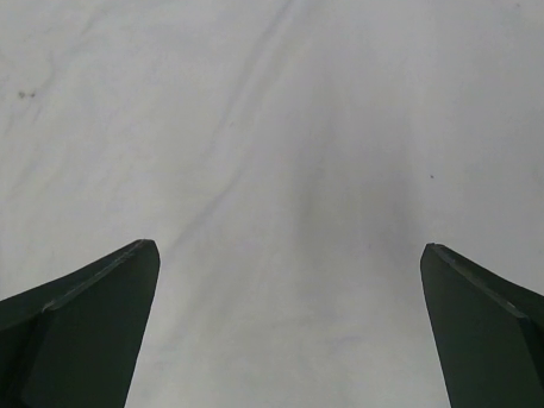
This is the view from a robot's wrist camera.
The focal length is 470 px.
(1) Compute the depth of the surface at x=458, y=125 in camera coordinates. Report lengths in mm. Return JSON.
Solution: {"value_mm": 260}
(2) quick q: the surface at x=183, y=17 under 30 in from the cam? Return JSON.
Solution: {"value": true}
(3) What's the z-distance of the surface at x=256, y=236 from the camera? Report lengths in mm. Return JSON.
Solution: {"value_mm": 301}
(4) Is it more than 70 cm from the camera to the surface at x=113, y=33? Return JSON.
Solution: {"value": false}
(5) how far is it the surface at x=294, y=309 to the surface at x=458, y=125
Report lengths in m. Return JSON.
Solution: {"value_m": 0.147}
